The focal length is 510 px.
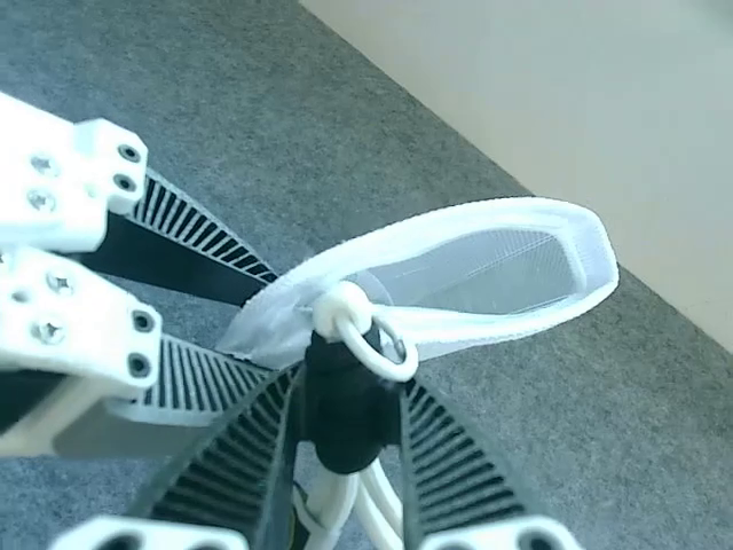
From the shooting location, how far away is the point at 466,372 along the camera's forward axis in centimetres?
37.2

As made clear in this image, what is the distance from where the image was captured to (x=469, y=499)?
0.08 metres

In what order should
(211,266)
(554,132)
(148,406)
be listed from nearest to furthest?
1. (148,406)
2. (211,266)
3. (554,132)

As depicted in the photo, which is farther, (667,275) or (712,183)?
(667,275)

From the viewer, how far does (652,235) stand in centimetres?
47.5

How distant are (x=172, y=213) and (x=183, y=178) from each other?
0.835 ft

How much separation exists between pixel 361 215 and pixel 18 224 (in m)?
0.33

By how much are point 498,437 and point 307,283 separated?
25.1 centimetres

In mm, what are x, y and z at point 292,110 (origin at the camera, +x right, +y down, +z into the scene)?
(-79, -149, 467)

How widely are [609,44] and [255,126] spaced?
296mm

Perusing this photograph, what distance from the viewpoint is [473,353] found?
38.4cm

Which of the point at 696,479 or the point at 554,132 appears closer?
the point at 696,479

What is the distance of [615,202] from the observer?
0.48 metres

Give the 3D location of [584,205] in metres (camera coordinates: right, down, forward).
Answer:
(0.197, -0.067, 0.498)

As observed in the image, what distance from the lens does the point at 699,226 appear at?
44.7cm

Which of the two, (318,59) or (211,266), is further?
(318,59)

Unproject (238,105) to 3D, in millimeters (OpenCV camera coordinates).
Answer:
(-122, -146, 447)

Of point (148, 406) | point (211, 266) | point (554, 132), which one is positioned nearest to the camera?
point (148, 406)

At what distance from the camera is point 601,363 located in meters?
0.42

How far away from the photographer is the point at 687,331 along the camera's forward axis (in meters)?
0.48

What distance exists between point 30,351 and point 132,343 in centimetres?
2.1

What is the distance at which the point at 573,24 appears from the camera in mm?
424

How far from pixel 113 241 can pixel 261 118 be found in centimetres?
33.3
